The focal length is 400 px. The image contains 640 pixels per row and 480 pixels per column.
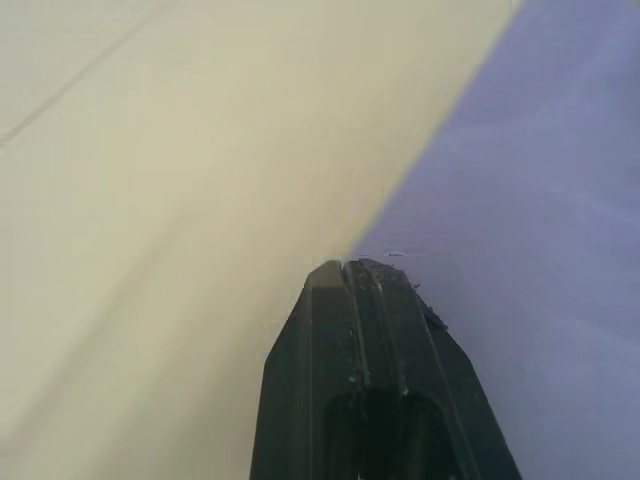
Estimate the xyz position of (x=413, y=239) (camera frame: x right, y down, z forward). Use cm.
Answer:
(2.6, 0.0, 10.8)

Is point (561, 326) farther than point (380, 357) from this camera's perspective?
Yes

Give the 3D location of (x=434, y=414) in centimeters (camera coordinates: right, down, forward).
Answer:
(1.6, 2.4, 5.4)

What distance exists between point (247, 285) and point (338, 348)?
0.058m

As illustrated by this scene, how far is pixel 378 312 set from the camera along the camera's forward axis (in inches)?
2.60

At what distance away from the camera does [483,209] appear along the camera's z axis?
0.112m

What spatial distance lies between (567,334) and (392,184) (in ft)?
0.201

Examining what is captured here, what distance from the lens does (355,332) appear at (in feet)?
0.205

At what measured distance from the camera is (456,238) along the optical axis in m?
0.107

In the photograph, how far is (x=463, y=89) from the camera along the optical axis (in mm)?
140

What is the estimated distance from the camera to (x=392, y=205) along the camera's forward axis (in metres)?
0.117

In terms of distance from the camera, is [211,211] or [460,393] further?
[211,211]

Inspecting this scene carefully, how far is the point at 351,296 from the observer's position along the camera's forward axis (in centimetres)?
7.0

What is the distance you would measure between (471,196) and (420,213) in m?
0.016

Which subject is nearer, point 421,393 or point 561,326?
point 421,393

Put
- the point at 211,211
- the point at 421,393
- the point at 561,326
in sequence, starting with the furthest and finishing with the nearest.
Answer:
the point at 211,211 → the point at 561,326 → the point at 421,393

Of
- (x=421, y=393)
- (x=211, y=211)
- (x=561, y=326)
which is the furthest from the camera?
(x=211, y=211)

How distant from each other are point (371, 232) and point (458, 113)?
2.22 inches

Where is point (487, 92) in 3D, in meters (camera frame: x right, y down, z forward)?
(0.059, -0.052, 0.137)

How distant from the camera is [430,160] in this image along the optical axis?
0.124 metres

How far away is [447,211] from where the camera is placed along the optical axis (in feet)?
0.370

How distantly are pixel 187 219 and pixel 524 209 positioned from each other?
0.345ft
